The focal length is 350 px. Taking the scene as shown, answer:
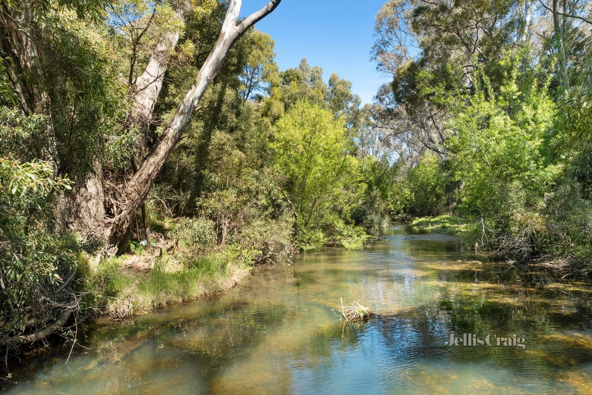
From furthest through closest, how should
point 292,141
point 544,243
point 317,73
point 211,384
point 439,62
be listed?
1. point 317,73
2. point 439,62
3. point 292,141
4. point 544,243
5. point 211,384

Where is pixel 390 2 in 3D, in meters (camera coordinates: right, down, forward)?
(7.19, -14.79, 26.70)

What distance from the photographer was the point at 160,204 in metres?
14.4

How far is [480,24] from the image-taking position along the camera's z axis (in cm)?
2105

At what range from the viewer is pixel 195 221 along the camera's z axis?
36.6 ft

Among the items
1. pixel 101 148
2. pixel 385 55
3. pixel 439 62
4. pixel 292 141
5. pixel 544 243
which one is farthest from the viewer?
pixel 385 55

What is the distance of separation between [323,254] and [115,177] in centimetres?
1073

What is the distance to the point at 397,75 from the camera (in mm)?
24891

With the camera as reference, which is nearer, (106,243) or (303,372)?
(303,372)

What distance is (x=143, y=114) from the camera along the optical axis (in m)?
10.9

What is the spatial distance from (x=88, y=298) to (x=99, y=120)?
375 cm

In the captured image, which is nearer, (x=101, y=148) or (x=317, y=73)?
(x=101, y=148)

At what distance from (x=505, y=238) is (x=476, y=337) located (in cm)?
756

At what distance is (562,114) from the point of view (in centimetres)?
1298

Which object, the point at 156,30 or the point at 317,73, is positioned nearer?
the point at 156,30

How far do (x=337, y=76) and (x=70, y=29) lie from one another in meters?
43.1

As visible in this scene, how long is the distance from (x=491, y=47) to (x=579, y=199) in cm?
1213

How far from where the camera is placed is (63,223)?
7129 mm

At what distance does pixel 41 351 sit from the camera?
6293mm

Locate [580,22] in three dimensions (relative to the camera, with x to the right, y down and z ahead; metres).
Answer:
(15.78, -9.70, 19.55)

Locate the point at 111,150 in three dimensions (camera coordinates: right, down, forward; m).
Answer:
(-3.67, -0.94, 7.02)

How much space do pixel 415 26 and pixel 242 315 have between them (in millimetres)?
21527

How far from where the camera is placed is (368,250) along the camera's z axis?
720 inches
